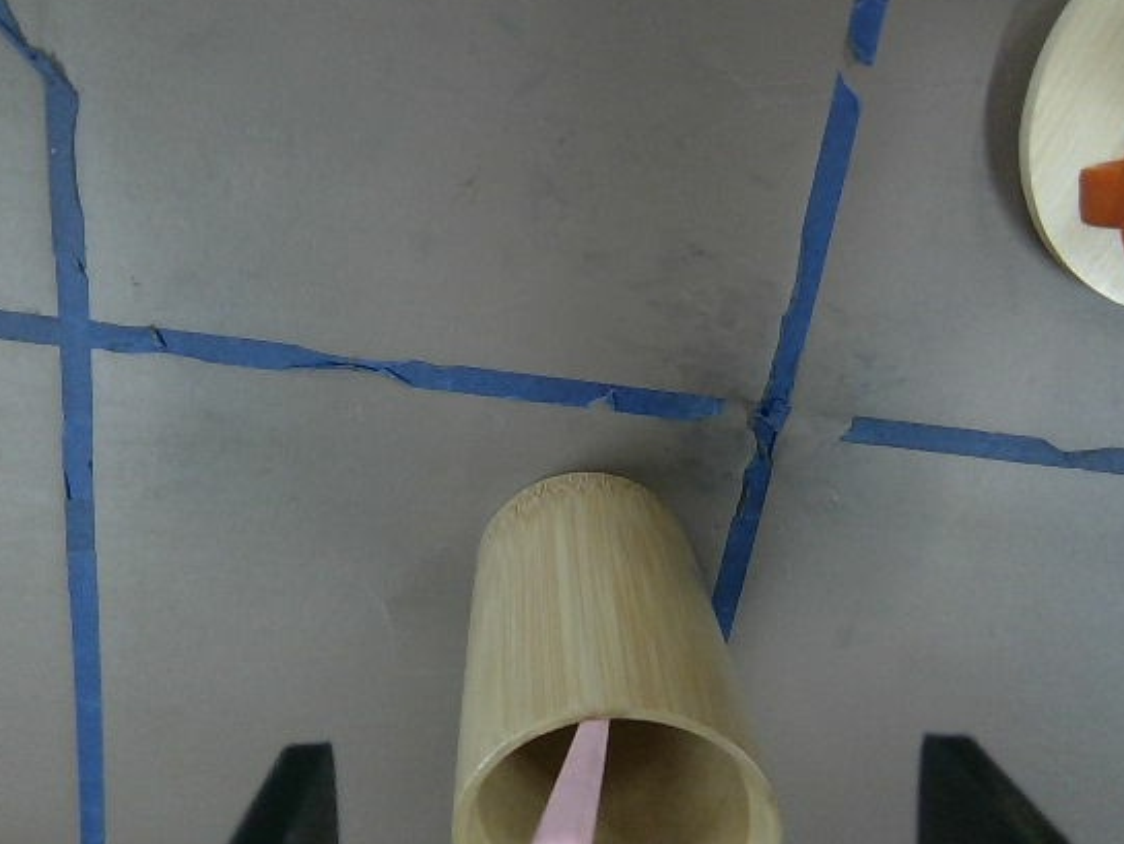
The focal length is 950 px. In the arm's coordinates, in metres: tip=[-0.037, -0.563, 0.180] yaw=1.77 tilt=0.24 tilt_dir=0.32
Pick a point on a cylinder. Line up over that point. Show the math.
Cylinder: pixel (590, 620)
Spot straight below the gripper: (571, 418)
Error right in the picture ≈ 0.001 m
Error up in the picture ≈ -0.027 m
Picture right, in the arm's axes = (cos(yaw), sin(yaw)) = (cos(1.77), sin(1.77)) = (-0.198, 0.980)
Picture up, in the arm's axes = (-sin(yaw), cos(yaw)) = (-0.980, -0.198)
Move = error right * picture right + error up * picture up = 0.001 * (-0.198, 0.980) + (-0.027) * (-0.980, -0.198) = (0.026, 0.006) m
New position = tip + move = (-0.037, -0.563) + (0.026, 0.006) = (-0.011, -0.557) m
Distance to move = sqrt(0.026^2 + 0.006^2) = 0.027 m
Lined up before the move (within 0.02 m)? 0.027 >= 0.02, so no
